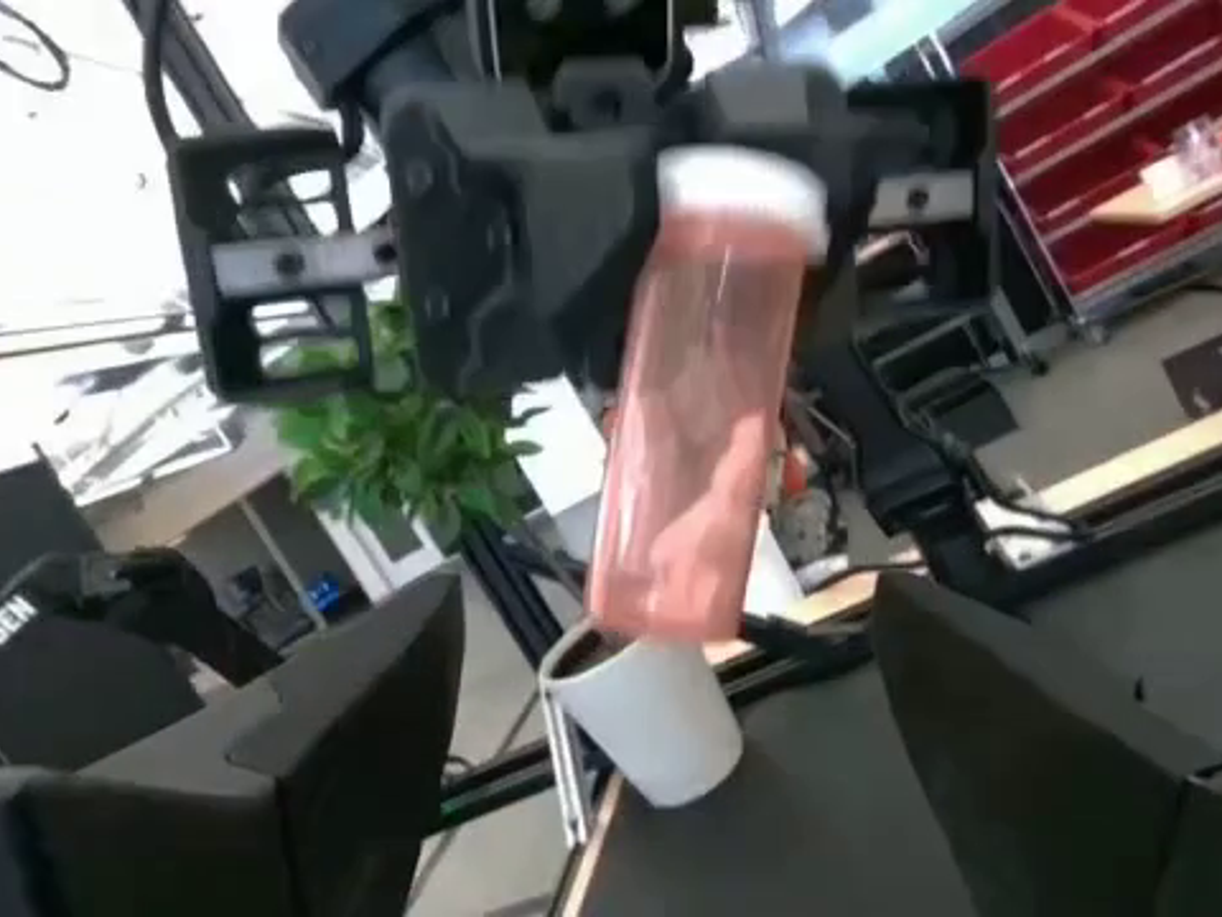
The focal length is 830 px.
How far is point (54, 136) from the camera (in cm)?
262.3
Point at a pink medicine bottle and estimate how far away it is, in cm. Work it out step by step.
Pixel: (739, 245)
Edges: (663, 639), (751, 152)
Size in the image = √((751 - 663)² + (639 - 152)²) = 495 px
True size ≈ 6.9 cm
Depth = focal length × true size / size in the image = 830 × 6.9 / 495 = 11.6 cm
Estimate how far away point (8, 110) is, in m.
2.44
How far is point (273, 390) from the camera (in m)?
0.18
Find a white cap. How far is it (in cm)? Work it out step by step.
Pixel: (716, 179)
Edges: (657, 162), (823, 214)
Size in the image = √((823 - 657)² + (214 - 162)²) = 174 px
True size ≈ 2.4 cm
Depth = focal length × true size / size in the image = 830 × 2.4 / 174 = 11.4 cm
